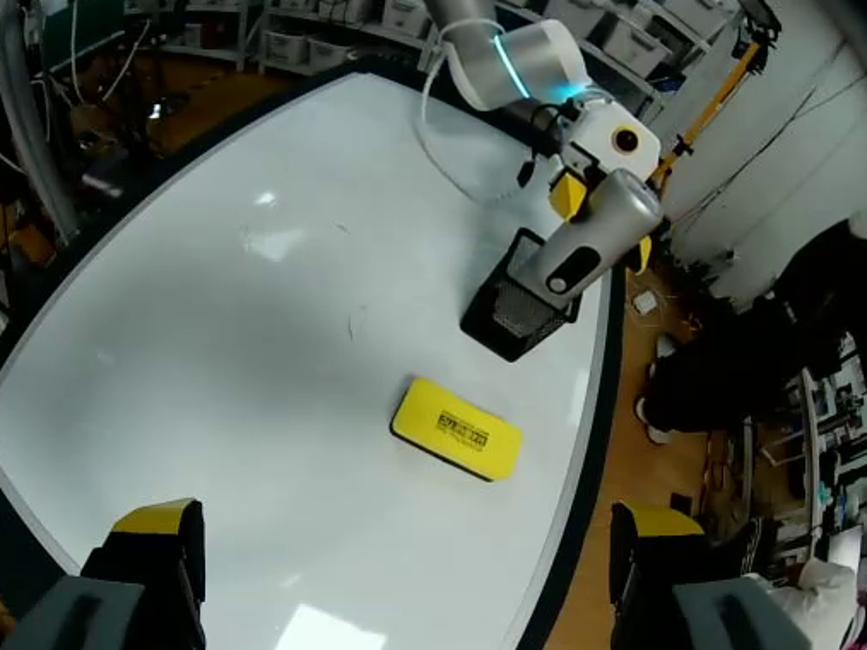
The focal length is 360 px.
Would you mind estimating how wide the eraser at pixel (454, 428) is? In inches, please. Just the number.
2
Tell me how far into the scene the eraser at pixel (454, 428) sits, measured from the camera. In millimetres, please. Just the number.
293
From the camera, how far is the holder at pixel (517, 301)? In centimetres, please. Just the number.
30
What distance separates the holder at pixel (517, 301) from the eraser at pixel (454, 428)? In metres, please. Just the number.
0.12
